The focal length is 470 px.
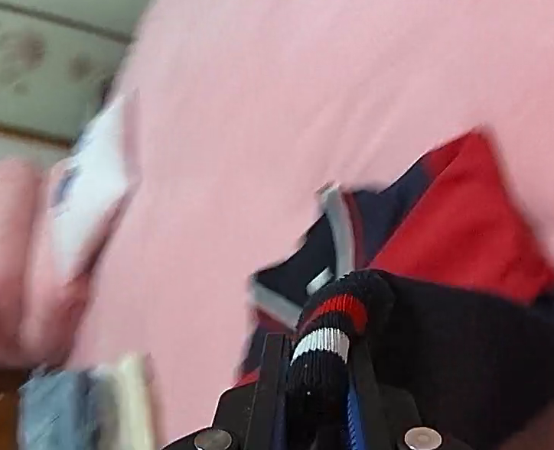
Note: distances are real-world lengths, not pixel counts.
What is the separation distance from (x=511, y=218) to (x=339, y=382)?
0.103 meters

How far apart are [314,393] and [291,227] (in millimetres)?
190

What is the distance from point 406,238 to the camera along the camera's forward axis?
19.4 centimetres

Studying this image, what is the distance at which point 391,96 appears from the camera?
232 mm

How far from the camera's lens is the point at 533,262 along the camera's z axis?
0.482 ft

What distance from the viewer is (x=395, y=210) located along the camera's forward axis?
206 mm

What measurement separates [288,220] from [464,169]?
12.8 cm

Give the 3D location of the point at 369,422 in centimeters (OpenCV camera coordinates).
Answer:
(1.6, 3.5, 7.8)

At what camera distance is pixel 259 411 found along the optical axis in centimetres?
8.2

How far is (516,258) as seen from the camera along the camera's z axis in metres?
0.151

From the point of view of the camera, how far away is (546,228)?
0.518ft

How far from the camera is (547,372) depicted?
125 millimetres

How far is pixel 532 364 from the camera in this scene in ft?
0.409

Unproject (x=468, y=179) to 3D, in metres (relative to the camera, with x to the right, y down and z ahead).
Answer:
(0.075, -0.018, 0.175)

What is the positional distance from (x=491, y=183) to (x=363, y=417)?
0.398 ft

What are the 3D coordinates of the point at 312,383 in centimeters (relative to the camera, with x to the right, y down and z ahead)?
(0.7, 3.3, 9.4)
